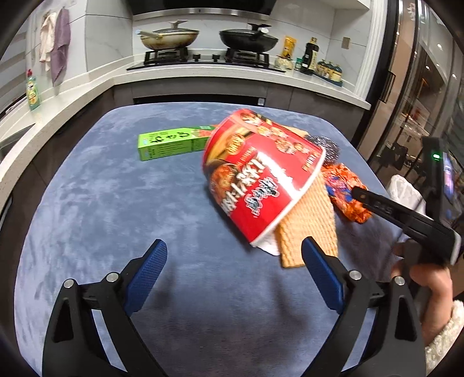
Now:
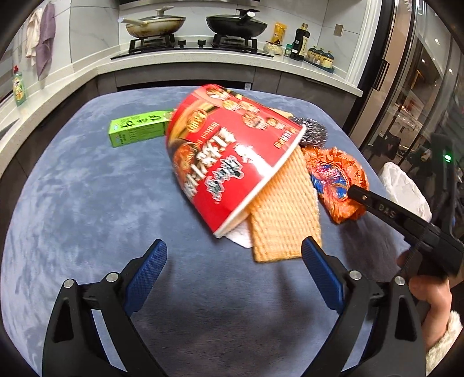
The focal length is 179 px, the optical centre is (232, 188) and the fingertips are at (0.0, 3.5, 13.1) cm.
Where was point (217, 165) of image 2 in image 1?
[256, 185]
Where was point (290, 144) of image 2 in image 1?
[315, 167]
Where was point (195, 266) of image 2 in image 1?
[231, 272]
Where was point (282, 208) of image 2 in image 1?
[305, 221]
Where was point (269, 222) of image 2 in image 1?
[295, 233]
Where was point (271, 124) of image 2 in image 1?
[299, 149]
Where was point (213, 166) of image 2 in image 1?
[252, 186]
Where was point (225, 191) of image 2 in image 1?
[263, 207]
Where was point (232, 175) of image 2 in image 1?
[269, 193]
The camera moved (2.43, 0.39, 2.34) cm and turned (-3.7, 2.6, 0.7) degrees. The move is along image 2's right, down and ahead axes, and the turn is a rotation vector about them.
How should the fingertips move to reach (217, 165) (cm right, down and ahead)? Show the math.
Match in image 1: (256, 185)
Lens distortion: small
With the camera's turn undone = (256, 185) rotated by (3.7, -2.6, -0.7) degrees = (248, 173)
Disparity in x = 248 - 217 = 31 px
Pixels from centre = 248 - 232 = 16 px
Depth = (focal length · move right - pixels from centre · move ahead) / disparity = (179 · 2.43 - 16 · 2.34) / 31 = (434.97 - 37.44) / 31 = 397.53 / 31 = 12.8 cm
Right of the camera = (x - centre x) · depth / focal length = (217 - 232) · 12.8 / 179 = -1.1 cm
Down from the camera = (y - centre y) · depth / focal length = (165 - 188) · 12.8 / 179 = -1.6 cm
From the fingertips = (right, down, depth) - fingertips = (-1.1, -1.6, 12.8) - (0.0, 3.5, 13.1) = (-1.1, -5.1, -0.3) cm
Between the fingers? no
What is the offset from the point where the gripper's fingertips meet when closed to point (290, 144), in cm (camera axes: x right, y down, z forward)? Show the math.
Match in image 1: (315, 167)
Lens distortion: too large to triangulate
Estimated depth ≈ 13.1 cm
Right of the camera ≈ 4.5 cm
Down from the camera ≈ -3.4 cm
From the fingertips = (right, down, depth) - fingertips = (4.5, -3.4, 13.1) - (0.0, 3.5, 13.1) = (4.5, -6.9, 0.0) cm
Between the fingers? no
